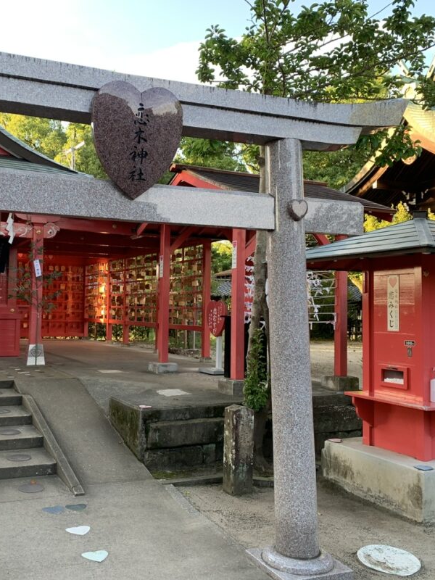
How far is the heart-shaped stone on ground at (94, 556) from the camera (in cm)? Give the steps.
Edges: (81, 556), (108, 556)
Physical span ~ 21.2 cm
Apparent span = 108 - 81 = 27 px
Focal length ~ 530 px
Depth = focal length * physical span / apparent span = 530 * 21.2 / 27 = 416.1 cm
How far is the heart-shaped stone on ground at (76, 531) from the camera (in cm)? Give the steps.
Edges: (65, 530), (89, 530)
Physical span ~ 21.2 cm
Apparent span = 89 - 65 = 24 px
Depth = focal length * physical span / apparent span = 530 * 21.2 / 24 = 468.2 cm
